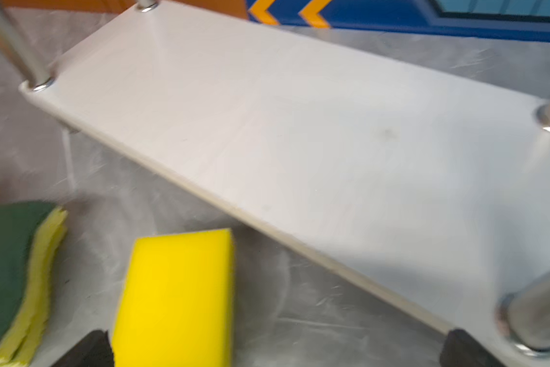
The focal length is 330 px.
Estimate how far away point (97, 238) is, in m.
0.31
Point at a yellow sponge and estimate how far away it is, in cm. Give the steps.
Position in the image: (170, 342)
Edge pixels: (117, 315), (232, 315)
Span in pixels = 232 - 117 = 115 px
Physical span ≈ 7.4 cm
Distance = focal length * physical span / span in pixels = 330 * 7.4 / 115 = 21.2 cm
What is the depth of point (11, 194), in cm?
35.1
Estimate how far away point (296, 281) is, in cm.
26.6
